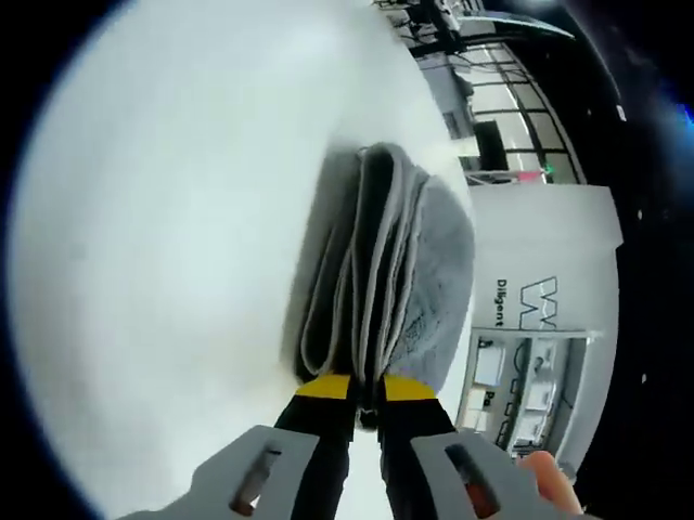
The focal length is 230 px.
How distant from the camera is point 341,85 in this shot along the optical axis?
0.152 meters

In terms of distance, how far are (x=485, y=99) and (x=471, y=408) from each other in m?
4.782

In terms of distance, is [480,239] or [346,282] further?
[480,239]

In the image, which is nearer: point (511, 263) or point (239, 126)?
point (239, 126)

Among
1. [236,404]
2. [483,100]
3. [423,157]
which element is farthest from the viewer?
[483,100]

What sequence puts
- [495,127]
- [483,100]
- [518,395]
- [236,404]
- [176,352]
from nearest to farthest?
[176,352] → [236,404] → [518,395] → [495,127] → [483,100]

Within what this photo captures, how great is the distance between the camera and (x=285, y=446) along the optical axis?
0.056 m

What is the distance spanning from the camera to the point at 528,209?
1986 millimetres

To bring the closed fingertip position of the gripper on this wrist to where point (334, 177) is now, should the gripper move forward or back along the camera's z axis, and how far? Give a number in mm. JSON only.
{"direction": "forward", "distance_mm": 22}

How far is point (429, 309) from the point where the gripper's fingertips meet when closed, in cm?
4.7

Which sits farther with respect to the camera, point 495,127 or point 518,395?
point 495,127

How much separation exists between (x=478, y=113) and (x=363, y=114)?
14.111ft

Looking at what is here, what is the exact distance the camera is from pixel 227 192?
0.285 feet

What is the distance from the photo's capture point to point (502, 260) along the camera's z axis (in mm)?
2209

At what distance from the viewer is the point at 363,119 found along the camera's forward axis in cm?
18.2

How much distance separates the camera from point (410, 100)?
305mm

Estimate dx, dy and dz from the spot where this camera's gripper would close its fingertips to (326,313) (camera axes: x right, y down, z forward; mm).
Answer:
(-29, -31, 2)

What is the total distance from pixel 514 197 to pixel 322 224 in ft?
9.042

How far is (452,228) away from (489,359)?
86.79 inches

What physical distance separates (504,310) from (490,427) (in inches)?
55.58

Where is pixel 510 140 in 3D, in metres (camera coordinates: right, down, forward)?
(2.363, -2.032, 2.558)

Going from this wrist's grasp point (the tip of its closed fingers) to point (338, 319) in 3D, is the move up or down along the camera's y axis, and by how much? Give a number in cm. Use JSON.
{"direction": "up", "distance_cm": 3.0}

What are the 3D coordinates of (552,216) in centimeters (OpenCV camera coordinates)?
(215.6, -60.7, 181.5)

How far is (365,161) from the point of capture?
137mm

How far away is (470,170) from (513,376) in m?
2.403

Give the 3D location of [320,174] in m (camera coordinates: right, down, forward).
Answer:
(-0.024, -0.062, 0.138)

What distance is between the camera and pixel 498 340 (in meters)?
2.059
